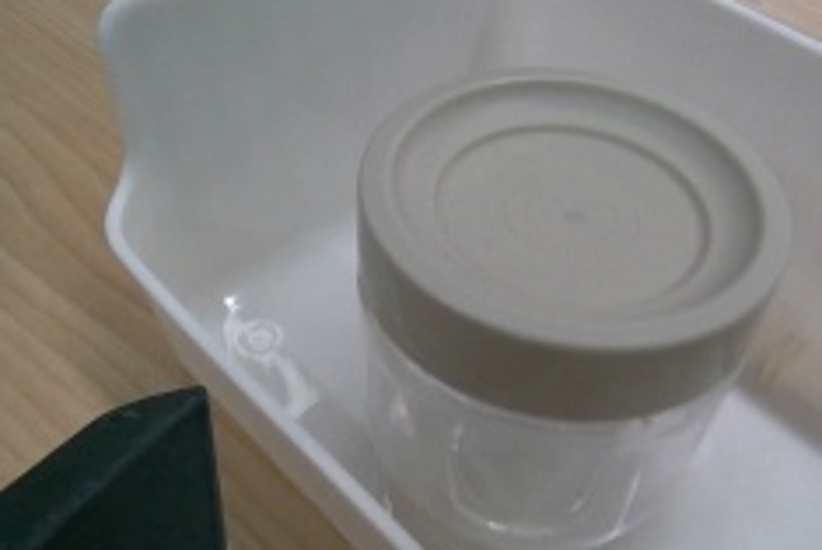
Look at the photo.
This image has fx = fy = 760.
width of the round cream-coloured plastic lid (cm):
7.2
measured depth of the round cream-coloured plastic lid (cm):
14.0
